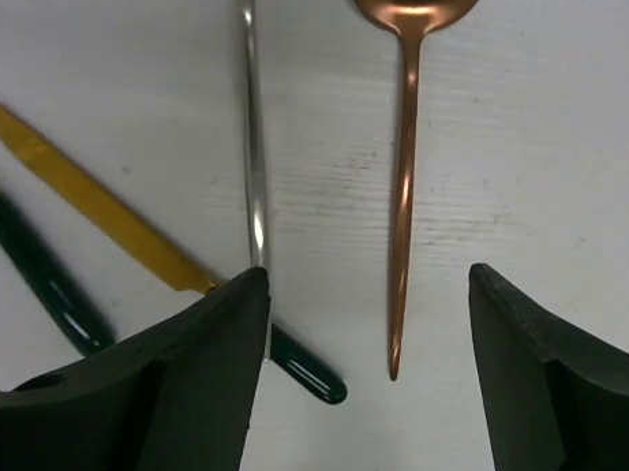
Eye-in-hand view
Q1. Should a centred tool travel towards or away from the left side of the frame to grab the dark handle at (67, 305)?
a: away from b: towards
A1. b

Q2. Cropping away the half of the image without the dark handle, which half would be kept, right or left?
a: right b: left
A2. b

